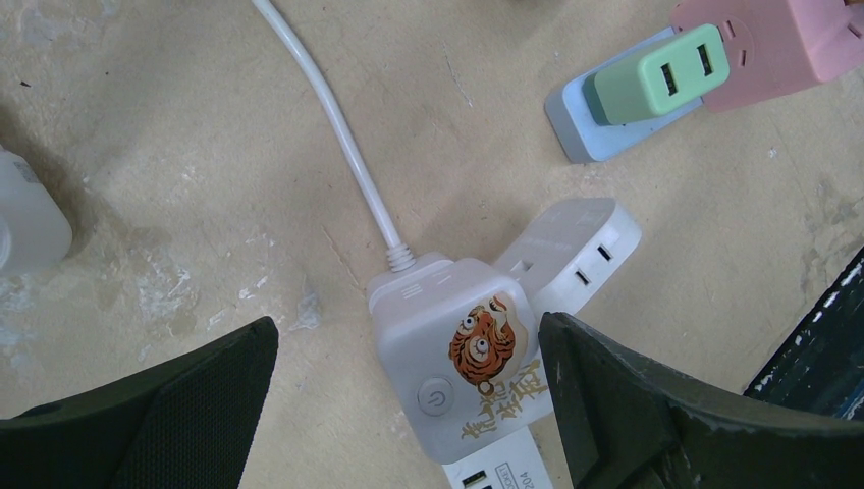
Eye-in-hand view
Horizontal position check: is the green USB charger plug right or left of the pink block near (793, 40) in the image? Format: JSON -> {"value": "left"}
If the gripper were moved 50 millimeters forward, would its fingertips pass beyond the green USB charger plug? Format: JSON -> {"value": false}
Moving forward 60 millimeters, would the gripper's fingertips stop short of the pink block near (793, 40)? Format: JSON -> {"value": true}
